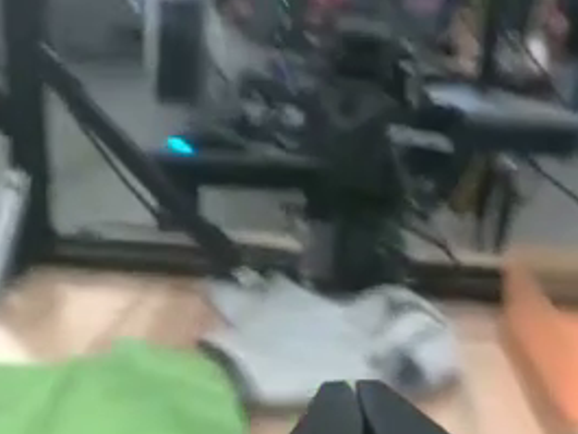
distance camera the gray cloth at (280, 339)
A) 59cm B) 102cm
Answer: A
